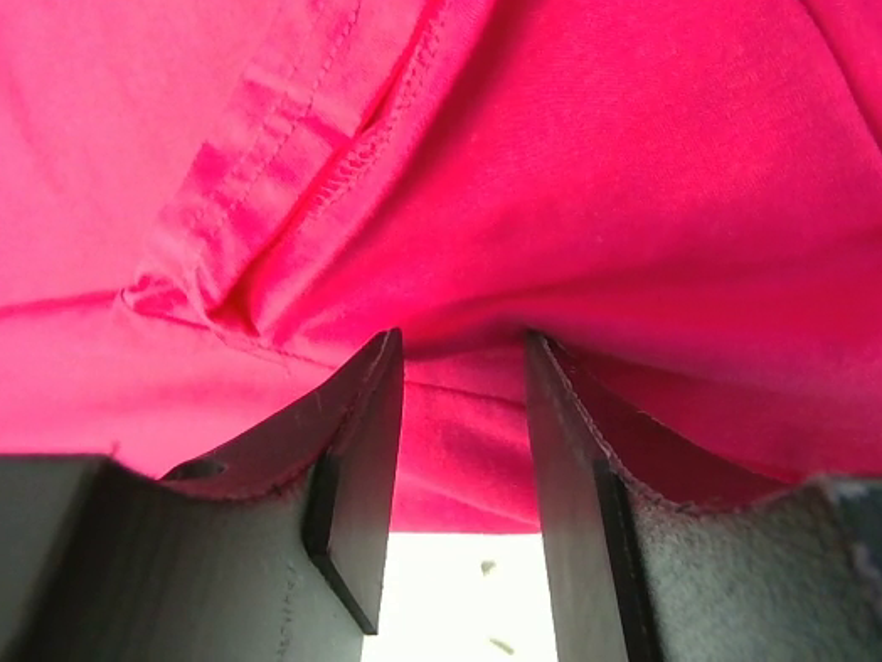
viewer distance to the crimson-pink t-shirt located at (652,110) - 5in
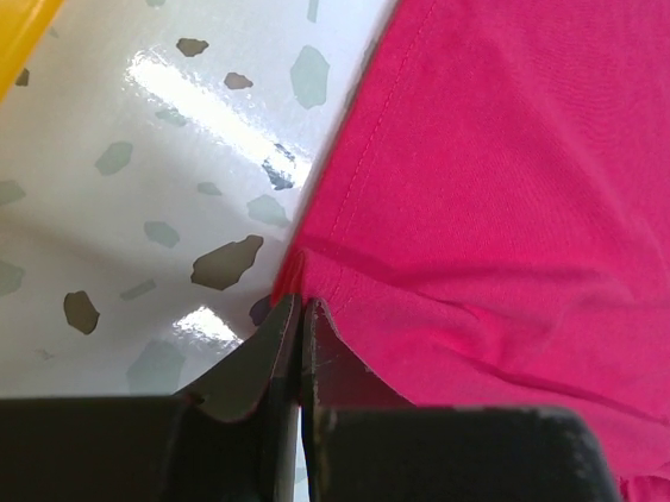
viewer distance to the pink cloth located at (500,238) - 9in
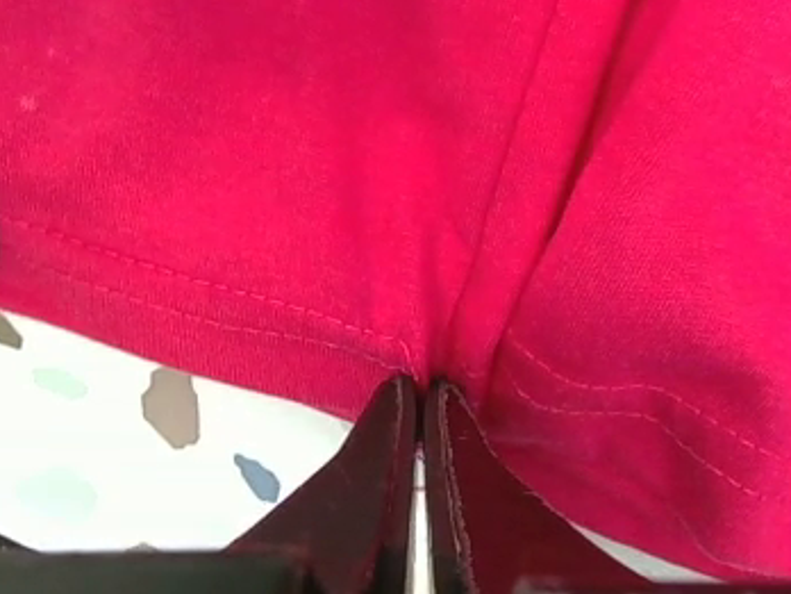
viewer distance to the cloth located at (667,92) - 5in
